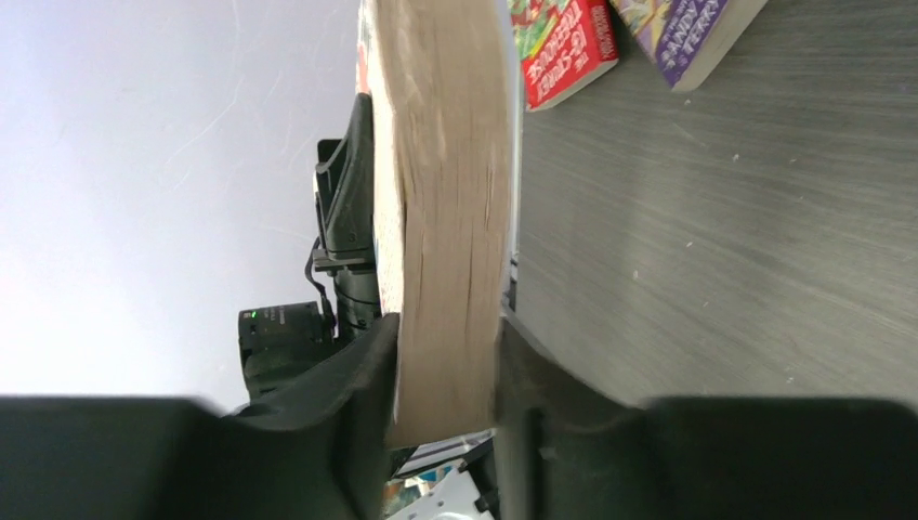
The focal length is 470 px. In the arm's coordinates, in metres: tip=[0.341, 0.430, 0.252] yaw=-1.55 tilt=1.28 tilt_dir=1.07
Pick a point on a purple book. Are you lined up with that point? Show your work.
Purple book: at (686, 31)
Going straight down, the gripper lands at: (911, 242)
Error right in the picture ~ -0.134 m
Error up in the picture ~ 0.101 m
Picture right, in the arm's axes = (cos(yaw), sin(yaw)) = (cos(-1.55), sin(-1.55)) = (0.021, -1.000)
Picture up, in the arm's axes = (-sin(yaw), cos(yaw)) = (1.000, 0.021)
Move = error right * picture right + error up * picture up = -0.134 * (0.021, -1.000) + 0.101 * (1.000, 0.021) = (0.098, 0.136) m
New position = tip + move = (0.341, 0.430) + (0.098, 0.136) = (0.439, 0.566) m
Length of the move = sqrt(0.098**2 + 0.136**2) = 0.168 m
Lined up (within 0.02 m)? 0.168 >= 0.02, so no
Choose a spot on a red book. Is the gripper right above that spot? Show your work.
Red book: at (562, 27)
Going straight down, the gripper lands at: (911, 242)
Error right in the picture ~ -0.267 m
Error up in the picture ~ 0.114 m
Picture right, in the arm's axes = (cos(yaw), sin(yaw)) = (cos(-1.55), sin(-1.55)) = (0.021, -1.000)
Picture up, in the arm's axes = (-sin(yaw), cos(yaw)) = (1.000, 0.021)
Move = error right * picture right + error up * picture up = -0.267 * (0.021, -1.000) + 0.114 * (1.000, 0.021) = (0.108, 0.269) m
New position = tip + move = (0.341, 0.430) + (0.108, 0.269) = (0.449, 0.699) m
Length of the move = sqrt(0.108**2 + 0.269**2) = 0.290 m
Lined up (within 0.02 m)? 0.290 >= 0.02, so no
